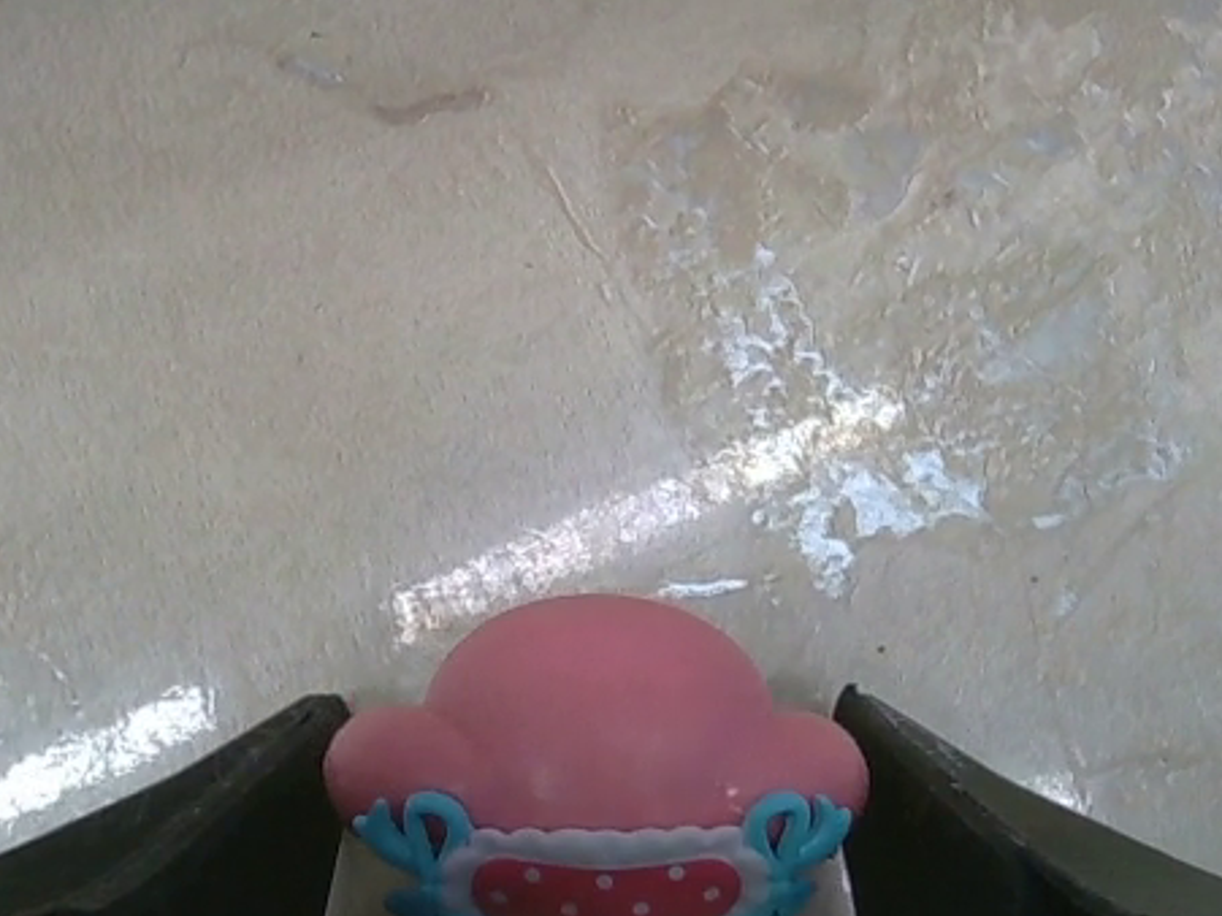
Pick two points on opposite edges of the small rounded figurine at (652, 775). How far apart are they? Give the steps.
Actual size ≈ 5.6 cm
Edges: (329, 785), (865, 769)
Size in pixels = √((865 - 329)² + (785 - 769)²) = 536 px
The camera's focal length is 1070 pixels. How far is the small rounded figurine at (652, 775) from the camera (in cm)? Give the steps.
Depth = focal length × actual size / size in pixels = 1070 × 5.6 / 536 = 11.2 cm
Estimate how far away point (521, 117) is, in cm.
16.3
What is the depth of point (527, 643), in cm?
11.3
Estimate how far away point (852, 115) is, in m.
0.166
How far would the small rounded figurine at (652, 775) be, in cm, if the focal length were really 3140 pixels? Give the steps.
Depth = focal length × actual size / size in pixels = 3140 × 5.6 / 536 = 32.8 cm
